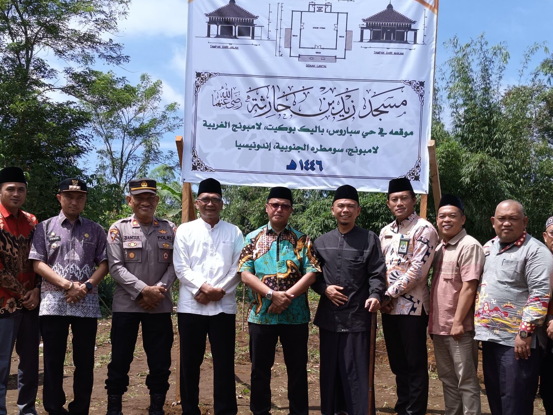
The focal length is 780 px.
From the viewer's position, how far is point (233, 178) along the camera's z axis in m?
6.75

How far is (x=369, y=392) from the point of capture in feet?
18.8

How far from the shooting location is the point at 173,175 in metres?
33.0

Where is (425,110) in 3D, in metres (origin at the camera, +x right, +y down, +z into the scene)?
(1.27, -0.82, 6.78)

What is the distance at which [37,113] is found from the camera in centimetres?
2195

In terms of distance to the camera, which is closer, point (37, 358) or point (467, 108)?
point (37, 358)

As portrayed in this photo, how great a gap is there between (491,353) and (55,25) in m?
21.0

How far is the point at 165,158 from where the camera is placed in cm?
3606

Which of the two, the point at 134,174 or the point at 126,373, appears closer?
the point at 126,373

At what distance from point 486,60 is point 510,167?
233cm

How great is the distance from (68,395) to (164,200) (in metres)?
18.3

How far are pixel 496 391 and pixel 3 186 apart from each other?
3955mm

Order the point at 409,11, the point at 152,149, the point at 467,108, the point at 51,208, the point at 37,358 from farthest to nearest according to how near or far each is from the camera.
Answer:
the point at 152,149, the point at 51,208, the point at 467,108, the point at 409,11, the point at 37,358

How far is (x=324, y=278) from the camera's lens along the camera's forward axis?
5.89 meters

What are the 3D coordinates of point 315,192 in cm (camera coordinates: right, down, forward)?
(100, -36, 1995)

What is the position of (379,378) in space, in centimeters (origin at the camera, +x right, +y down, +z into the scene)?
(116, 192, 869)

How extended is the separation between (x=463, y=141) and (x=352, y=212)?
11.1 m

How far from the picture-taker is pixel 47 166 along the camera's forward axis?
860 inches

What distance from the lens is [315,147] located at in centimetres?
676

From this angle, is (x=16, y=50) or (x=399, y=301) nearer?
(x=399, y=301)

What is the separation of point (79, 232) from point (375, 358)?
3762 mm

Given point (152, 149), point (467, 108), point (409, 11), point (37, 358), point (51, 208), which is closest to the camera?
point (37, 358)

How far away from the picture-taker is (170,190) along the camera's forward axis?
20486 mm
